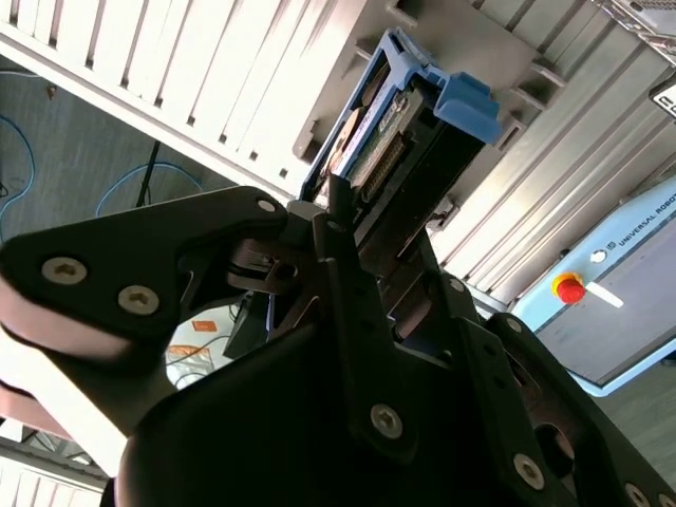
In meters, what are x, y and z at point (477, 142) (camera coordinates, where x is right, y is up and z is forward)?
(0.041, 0.031, 0.120)

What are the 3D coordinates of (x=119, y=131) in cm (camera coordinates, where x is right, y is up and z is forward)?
(-70.7, 39.0, 135.2)

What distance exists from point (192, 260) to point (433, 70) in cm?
9.7

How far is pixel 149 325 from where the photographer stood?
6.7 centimetres

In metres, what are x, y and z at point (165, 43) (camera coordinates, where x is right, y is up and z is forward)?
(-0.179, 0.217, 0.433)

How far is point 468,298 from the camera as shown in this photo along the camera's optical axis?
121 mm

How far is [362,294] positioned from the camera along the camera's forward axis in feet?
0.30

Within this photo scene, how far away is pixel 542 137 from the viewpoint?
453mm

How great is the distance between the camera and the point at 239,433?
6.1 centimetres

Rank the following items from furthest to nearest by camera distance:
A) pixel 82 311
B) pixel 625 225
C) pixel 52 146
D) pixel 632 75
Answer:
pixel 52 146 > pixel 625 225 > pixel 632 75 > pixel 82 311

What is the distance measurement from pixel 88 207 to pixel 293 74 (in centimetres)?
138.7

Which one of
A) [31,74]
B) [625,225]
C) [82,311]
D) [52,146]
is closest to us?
[82,311]

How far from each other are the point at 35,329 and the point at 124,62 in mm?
475

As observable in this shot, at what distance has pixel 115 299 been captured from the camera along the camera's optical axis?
6.8cm

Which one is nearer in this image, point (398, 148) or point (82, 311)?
point (82, 311)

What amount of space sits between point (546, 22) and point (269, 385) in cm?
45.6

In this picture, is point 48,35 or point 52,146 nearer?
point 48,35

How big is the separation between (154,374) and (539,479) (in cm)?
6.7

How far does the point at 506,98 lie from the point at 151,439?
0.46m

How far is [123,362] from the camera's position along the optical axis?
67mm

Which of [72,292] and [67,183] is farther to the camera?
[67,183]

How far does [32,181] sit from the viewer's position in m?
1.48

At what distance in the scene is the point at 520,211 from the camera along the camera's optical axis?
0.50 metres
